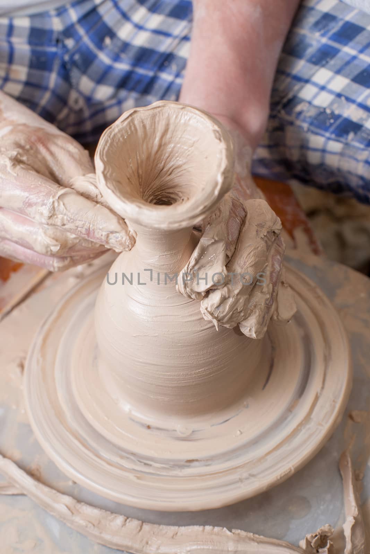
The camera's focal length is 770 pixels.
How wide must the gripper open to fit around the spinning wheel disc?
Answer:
Approximately 26.1 centimetres.
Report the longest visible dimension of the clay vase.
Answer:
Approximately 22.9 centimetres.
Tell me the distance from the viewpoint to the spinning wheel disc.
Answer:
Approximately 62.9 centimetres.
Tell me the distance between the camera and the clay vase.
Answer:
Approximately 56.3 centimetres.
